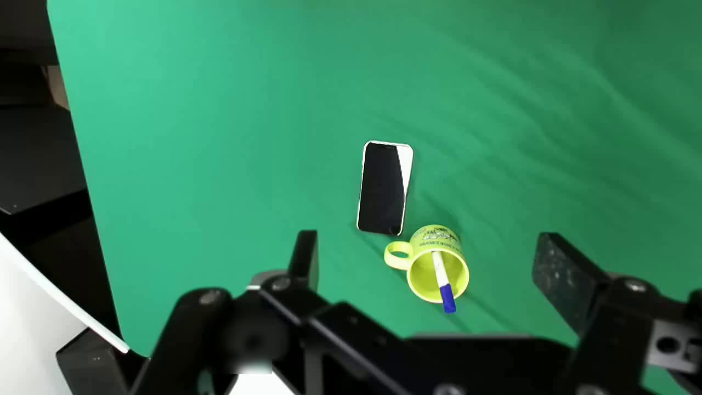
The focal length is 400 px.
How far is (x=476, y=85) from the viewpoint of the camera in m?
0.572

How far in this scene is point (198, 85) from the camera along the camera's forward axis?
0.625m

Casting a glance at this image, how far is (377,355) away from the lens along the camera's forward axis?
0.266 ft

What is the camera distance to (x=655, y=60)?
20.98 inches

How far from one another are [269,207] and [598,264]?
1.747 ft

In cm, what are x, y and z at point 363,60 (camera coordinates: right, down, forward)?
(1.5, -20.1, 58.2)

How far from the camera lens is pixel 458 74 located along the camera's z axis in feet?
1.871

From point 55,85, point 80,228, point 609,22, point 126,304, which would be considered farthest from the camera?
point 55,85

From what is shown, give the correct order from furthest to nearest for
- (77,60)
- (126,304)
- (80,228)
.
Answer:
1. (80,228)
2. (126,304)
3. (77,60)

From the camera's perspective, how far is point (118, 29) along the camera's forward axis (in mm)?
615

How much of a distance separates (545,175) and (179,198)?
59.0 cm

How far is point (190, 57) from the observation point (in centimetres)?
61.4

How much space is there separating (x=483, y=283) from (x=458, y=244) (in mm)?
108

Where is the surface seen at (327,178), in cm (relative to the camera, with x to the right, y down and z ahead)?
(-4.2, -3.3, 64.3)

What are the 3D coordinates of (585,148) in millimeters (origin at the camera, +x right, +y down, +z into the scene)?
(334, -73, 579)

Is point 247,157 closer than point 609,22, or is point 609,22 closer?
point 609,22

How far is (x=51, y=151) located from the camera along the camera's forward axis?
150.1 centimetres

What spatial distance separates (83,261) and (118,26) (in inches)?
44.65

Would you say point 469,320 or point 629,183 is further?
point 469,320

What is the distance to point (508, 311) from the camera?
67.7 centimetres

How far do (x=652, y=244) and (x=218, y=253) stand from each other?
2.295 ft

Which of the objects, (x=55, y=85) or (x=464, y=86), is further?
(x=55, y=85)

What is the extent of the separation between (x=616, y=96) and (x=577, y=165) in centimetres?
10.3
